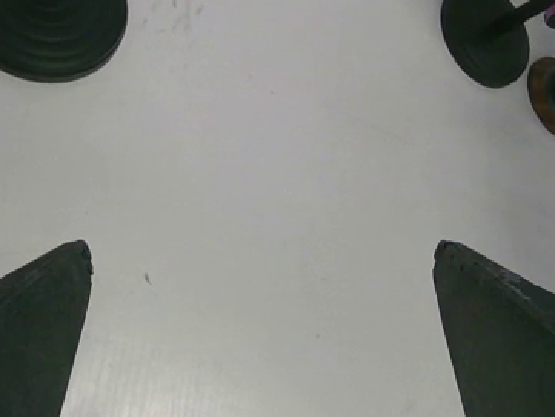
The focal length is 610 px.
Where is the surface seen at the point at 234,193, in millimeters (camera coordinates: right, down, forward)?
(-31, -11, 432)

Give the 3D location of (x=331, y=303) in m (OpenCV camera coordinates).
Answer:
(0.040, 0.070, 0.452)

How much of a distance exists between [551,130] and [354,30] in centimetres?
25.5

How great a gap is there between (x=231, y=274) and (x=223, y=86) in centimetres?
13.9

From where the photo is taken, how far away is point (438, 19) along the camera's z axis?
58.2 centimetres

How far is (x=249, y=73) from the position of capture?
46.0cm

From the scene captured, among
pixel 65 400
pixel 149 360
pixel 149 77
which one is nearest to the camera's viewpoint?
pixel 65 400

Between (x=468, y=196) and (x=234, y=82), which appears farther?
(x=468, y=196)

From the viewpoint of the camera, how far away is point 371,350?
46.0 cm

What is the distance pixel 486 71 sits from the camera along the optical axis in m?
0.585

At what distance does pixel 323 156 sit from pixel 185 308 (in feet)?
0.543

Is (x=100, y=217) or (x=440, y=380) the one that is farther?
(x=440, y=380)

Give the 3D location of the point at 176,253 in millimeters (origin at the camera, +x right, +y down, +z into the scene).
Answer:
(-67, 29, 401)

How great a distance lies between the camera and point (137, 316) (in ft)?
1.245

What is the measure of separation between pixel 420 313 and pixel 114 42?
12.30 inches

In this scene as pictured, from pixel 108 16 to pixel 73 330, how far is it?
1.022 feet

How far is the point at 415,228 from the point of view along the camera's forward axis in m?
0.509

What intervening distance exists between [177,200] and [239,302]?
0.081 meters

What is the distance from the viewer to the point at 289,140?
0.465 m

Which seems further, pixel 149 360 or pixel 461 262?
pixel 149 360

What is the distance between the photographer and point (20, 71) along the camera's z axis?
0.368 metres

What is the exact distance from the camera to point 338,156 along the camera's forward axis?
48.6 cm

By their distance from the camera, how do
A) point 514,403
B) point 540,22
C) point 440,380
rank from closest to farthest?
1. point 514,403
2. point 440,380
3. point 540,22
